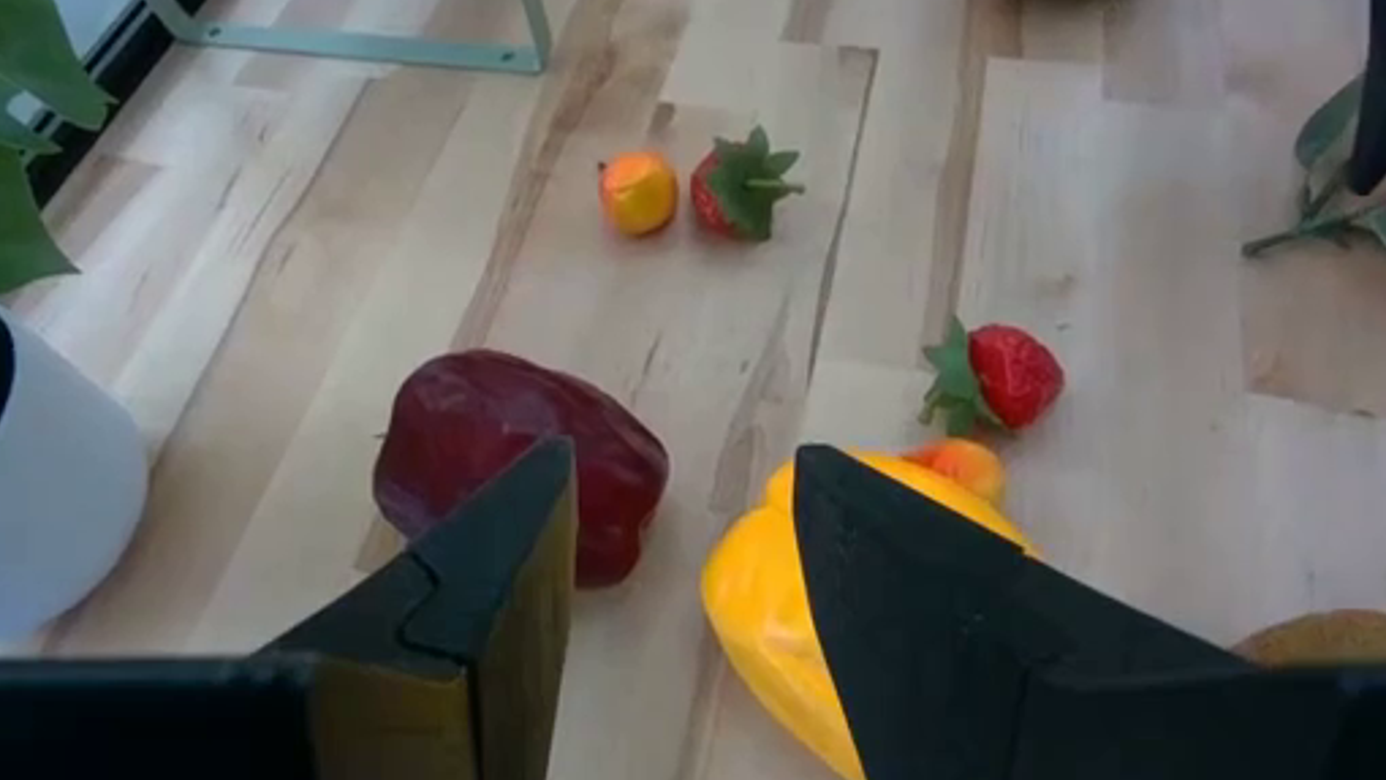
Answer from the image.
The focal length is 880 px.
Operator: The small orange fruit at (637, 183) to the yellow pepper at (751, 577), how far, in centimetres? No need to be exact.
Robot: About 16 centimetres apart.
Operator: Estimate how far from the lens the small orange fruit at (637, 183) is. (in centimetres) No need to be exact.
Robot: The depth is 33 centimetres.
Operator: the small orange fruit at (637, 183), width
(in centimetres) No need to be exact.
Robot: Probably around 3 centimetres.
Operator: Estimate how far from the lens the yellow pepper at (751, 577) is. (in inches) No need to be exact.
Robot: Its depth is about 8 inches.
